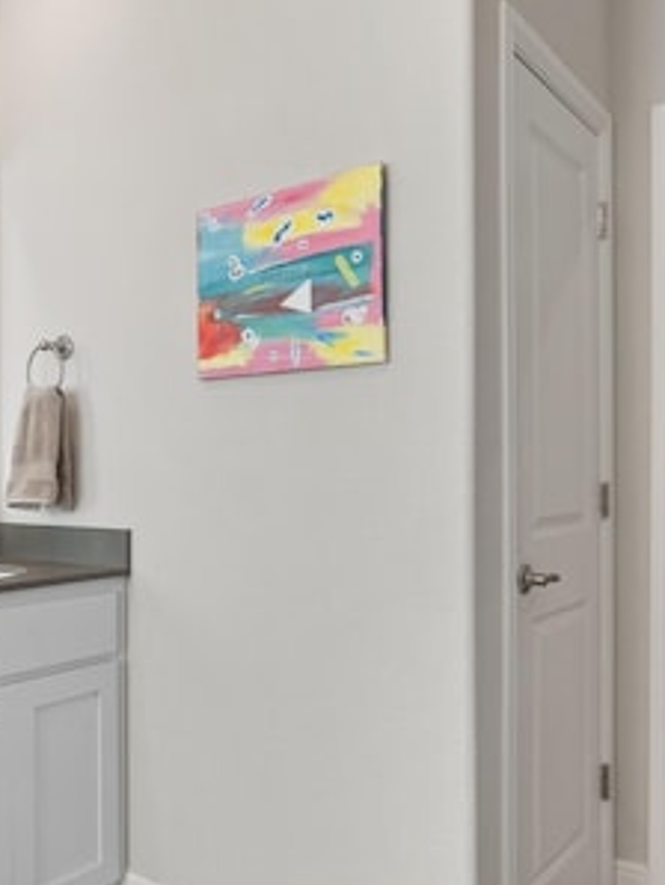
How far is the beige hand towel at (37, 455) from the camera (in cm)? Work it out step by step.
Edges: (43, 385), (40, 509)
Real size: about 32.6 cm
Size in pixels = sqrt((43 - 40)^2 + (509 - 385)^2) = 124 px
Focal length: about 890 px
Distance from the camera = focal length * real size / size in pixels = 890 * 32.6 / 124 = 234.0 cm
